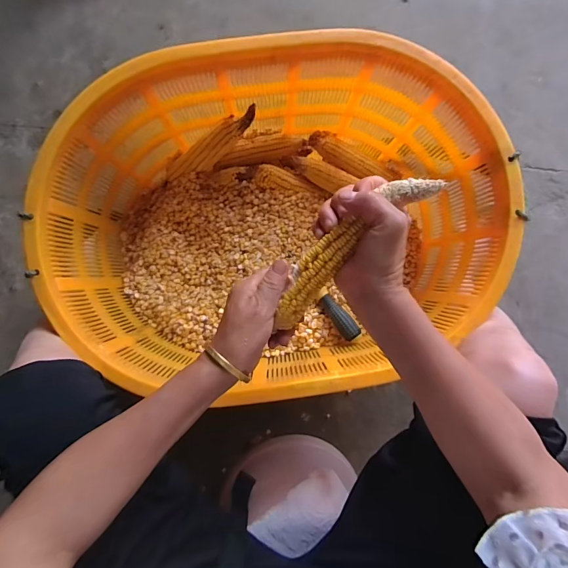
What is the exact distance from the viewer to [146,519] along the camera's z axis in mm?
403

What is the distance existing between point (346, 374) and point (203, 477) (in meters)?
0.473

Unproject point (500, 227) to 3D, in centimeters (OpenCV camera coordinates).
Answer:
(30.0, -7.8, 50.7)

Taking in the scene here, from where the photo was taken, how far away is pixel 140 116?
0.542 meters

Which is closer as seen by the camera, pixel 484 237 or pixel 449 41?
pixel 484 237

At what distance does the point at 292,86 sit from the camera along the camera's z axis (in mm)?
563

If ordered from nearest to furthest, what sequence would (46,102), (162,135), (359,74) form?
1. (359,74)
2. (162,135)
3. (46,102)

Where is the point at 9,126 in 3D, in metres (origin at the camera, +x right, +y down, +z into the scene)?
(-0.589, -0.338, 0.787)

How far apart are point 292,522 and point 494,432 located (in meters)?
0.369

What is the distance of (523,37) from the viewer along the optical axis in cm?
84.4

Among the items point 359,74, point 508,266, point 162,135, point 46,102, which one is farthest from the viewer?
point 46,102

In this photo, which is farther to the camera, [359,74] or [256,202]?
[256,202]

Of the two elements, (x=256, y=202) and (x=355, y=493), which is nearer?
(x=355, y=493)

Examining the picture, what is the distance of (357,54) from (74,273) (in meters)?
0.502

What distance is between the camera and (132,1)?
809 mm

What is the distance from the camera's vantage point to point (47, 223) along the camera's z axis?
48.7cm

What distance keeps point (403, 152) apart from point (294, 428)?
60.0 centimetres

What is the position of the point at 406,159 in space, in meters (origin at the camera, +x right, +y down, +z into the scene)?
(0.222, -0.225, 0.664)

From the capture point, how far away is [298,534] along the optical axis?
541mm

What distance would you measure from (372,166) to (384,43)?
21.7 cm

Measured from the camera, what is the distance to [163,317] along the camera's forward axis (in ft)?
2.039

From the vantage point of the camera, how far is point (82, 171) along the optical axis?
0.528 meters

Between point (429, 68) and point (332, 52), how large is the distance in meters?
0.133
